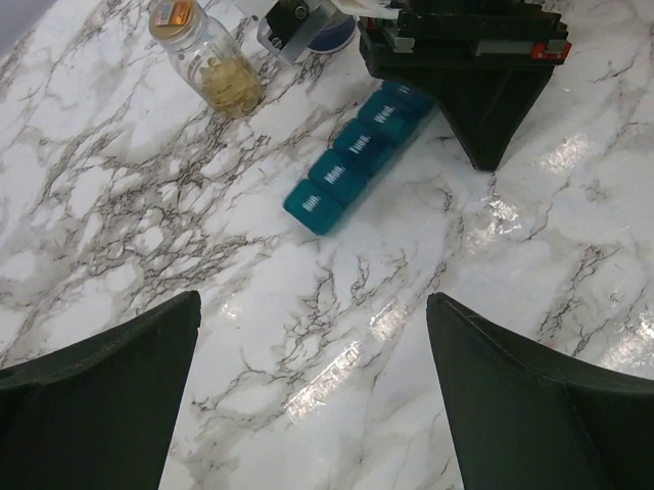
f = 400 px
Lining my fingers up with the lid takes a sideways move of 100 mm left.
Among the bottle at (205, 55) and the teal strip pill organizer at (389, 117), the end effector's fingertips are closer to the teal strip pill organizer.
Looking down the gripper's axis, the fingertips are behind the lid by 215 mm.
